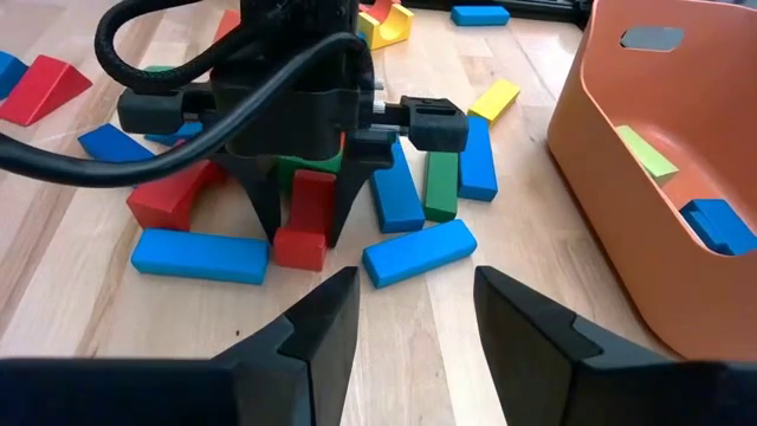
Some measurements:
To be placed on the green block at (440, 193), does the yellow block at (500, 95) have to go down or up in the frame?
down

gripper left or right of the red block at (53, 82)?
right

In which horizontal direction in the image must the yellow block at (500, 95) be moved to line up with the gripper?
left

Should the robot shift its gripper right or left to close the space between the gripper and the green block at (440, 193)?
right

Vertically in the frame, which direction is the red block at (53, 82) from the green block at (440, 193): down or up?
up

